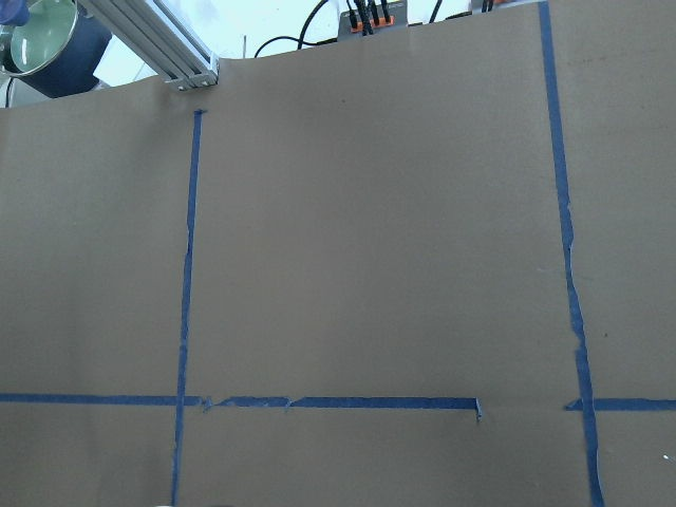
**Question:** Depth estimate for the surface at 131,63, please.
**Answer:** around 740mm

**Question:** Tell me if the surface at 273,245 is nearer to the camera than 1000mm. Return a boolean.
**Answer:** true

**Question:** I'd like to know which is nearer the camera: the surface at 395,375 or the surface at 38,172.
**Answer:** the surface at 395,375

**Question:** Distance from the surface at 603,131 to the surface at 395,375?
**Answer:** around 303mm

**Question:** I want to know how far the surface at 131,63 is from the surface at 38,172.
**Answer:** around 216mm

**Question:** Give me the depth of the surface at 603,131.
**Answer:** around 460mm

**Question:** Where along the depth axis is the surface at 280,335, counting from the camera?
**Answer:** around 507mm

